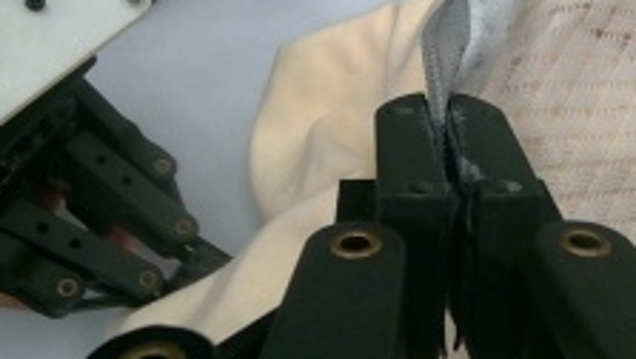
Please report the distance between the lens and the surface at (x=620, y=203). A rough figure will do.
about 17 cm

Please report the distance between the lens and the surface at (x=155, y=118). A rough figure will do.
about 30 cm

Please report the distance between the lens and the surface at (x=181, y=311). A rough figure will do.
about 19 cm

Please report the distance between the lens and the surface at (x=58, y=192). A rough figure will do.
about 22 cm

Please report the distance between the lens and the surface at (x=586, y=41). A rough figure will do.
about 17 cm

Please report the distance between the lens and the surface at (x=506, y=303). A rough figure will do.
about 8 cm

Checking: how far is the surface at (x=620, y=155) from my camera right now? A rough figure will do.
about 17 cm

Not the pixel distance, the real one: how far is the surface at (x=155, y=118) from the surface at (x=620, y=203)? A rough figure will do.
about 21 cm

